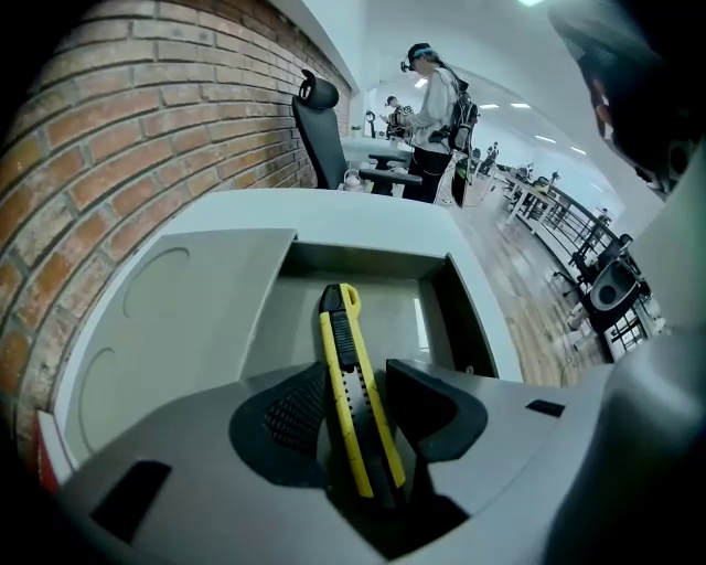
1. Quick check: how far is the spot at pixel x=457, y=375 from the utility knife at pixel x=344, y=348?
6.5 centimeters.
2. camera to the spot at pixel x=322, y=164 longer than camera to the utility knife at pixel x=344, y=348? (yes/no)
Yes.
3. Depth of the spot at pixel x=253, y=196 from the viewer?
30.3 centimeters.
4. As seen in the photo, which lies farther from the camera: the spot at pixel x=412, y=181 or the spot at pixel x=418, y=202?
The spot at pixel x=412, y=181.
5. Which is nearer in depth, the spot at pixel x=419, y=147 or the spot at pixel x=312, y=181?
The spot at pixel x=419, y=147.
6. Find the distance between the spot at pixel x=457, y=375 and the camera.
6.4 centimeters.
